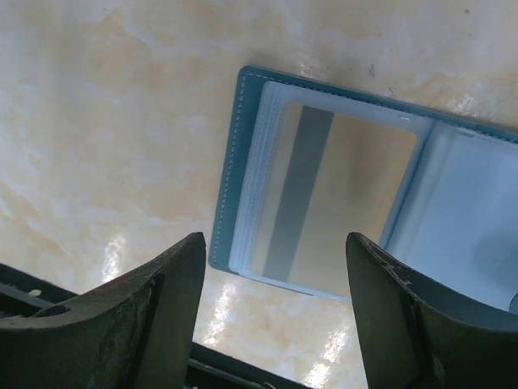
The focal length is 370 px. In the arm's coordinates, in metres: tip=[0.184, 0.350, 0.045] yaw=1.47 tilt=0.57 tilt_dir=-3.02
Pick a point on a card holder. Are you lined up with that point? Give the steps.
Card holder: pixel (487, 205)
Spot straight below the gripper: (282, 219)
Error right in the picture ~ 0.084 m
Error up in the picture ~ 0.015 m
Picture right, in the arm's axes = (cos(yaw), sin(yaw)) = (cos(1.47), sin(1.47)) = (0.101, 0.995)
Picture up, in the arm's axes = (-sin(yaw), cos(yaw)) = (-0.995, 0.101)
Move = error right * picture right + error up * picture up = 0.084 * (0.101, 0.995) + 0.015 * (-0.995, 0.101) = (-0.006, 0.085) m
Goal = tip + move = (0.184, 0.350) + (-0.006, 0.085) = (0.178, 0.435) m
Length of the move = sqrt((-0.006)**2 + 0.085**2) = 0.085 m
Lined up (within 0.02 m)? 0.085 >= 0.02, so no
